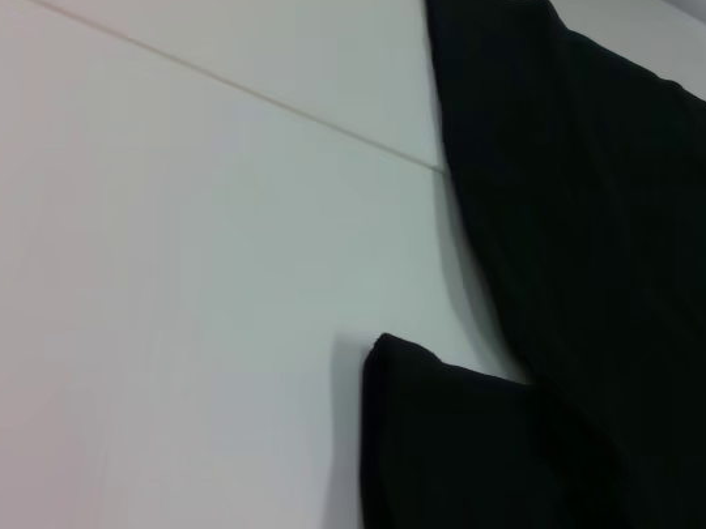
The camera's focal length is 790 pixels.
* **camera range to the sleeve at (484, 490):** 9.8 inches.
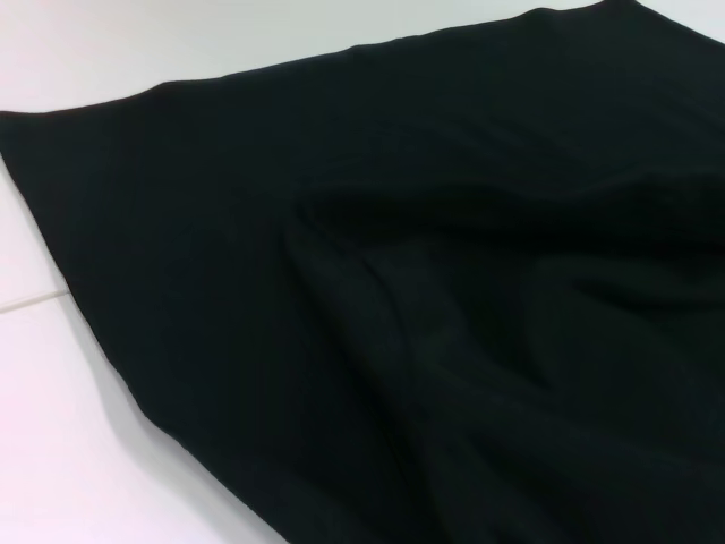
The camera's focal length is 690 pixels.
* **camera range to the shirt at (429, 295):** 12.1 inches.
